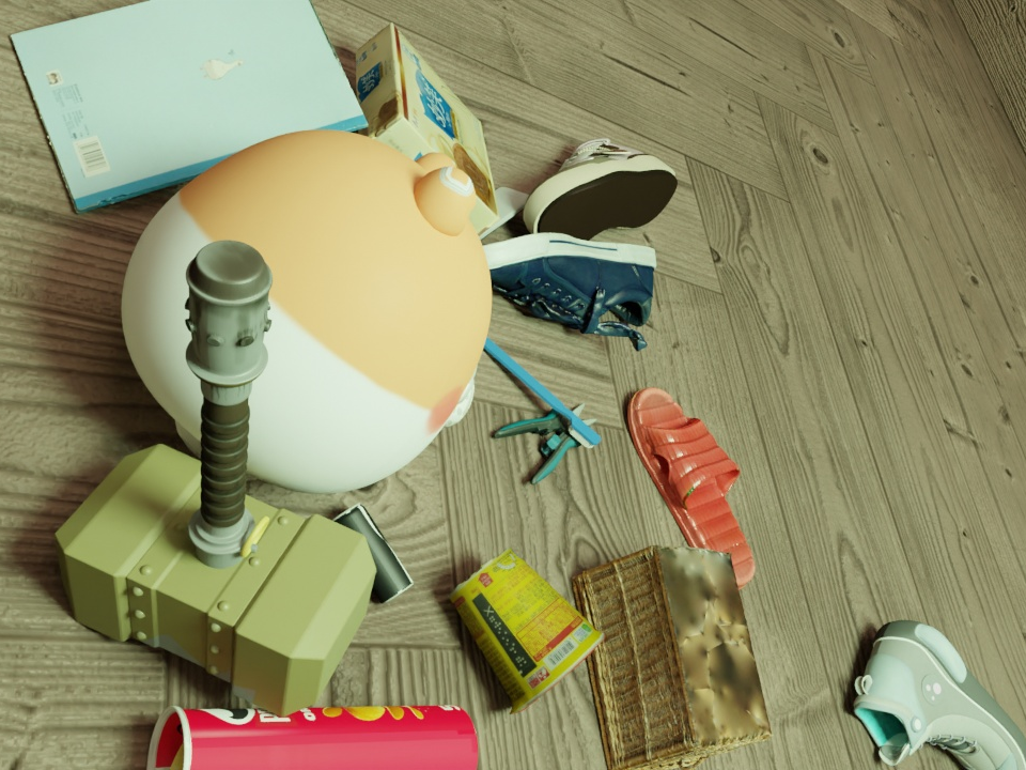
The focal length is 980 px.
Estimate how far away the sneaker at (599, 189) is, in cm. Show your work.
Edges: (522, 211), (675, 172)
Real size parallel to the image plane ≈ 19.2 cm
Apparent size = sqrt((675 - 522)^2 + (211 - 172)^2) = 158 px
Depth = focal length * real size / apparent size = 980 * 19.2 / 158 = 119.1 cm
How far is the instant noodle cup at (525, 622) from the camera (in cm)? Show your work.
Edges: (473, 572), (559, 680)
Real size parallel to the image plane ≈ 11.8 cm
Apparent size = sqrt((559 - 473)^2 + (680 - 572)^2) = 138 px
Depth = focal length * real size / apparent size = 980 * 11.8 / 138 = 83.8 cm
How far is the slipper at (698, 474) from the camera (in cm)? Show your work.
Edges: (640, 389), (749, 582)
Real size parallel to the image plane ≈ 24.8 cm
Apparent size = sqrt((749 - 640)^2 + (582 - 389)^2) = 222 px
Depth = focal length * real size / apparent size = 980 * 24.8 / 222 = 109.5 cm
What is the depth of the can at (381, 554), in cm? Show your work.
Edges: (344, 510), (396, 597)
Real size parallel to the image plane ≈ 8.4 cm
Apparent size = sqrt((396 - 344)^2 + (597 - 510)^2) = 101 px
Depth = focal length * real size / apparent size = 980 * 8.4 / 101 = 81.5 cm
